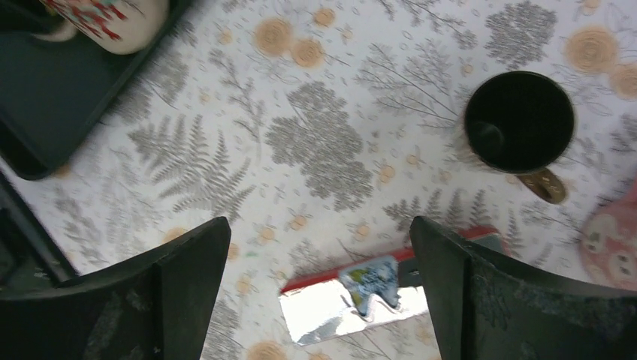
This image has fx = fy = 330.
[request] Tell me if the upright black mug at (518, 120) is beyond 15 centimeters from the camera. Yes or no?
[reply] yes
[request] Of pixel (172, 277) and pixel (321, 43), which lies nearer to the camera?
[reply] pixel (172, 277)
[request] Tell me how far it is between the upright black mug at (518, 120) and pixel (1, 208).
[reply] 56.2 centimeters
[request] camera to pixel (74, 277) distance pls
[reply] 36.5 centimeters
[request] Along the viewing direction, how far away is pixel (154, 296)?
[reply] 8.5 centimeters
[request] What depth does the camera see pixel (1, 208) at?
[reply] 38.8 centimeters
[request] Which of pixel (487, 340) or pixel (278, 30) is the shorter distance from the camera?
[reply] pixel (487, 340)
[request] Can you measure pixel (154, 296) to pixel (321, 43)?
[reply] 29.2 centimeters
